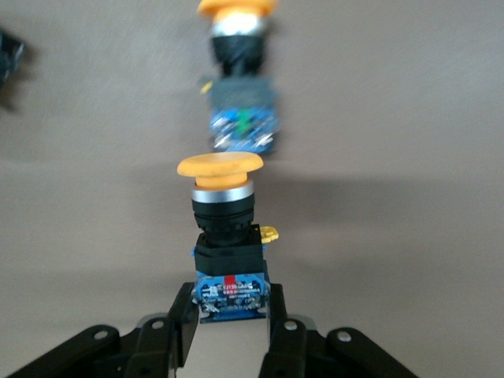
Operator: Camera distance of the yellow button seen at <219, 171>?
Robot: 4.8 inches
